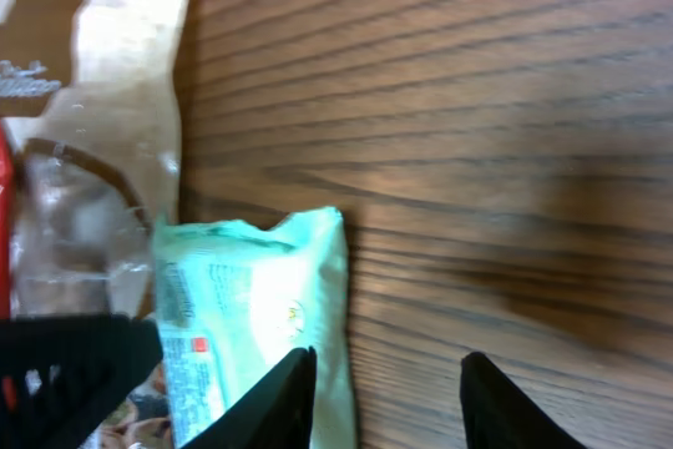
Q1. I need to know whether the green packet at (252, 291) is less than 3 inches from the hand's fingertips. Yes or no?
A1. Yes

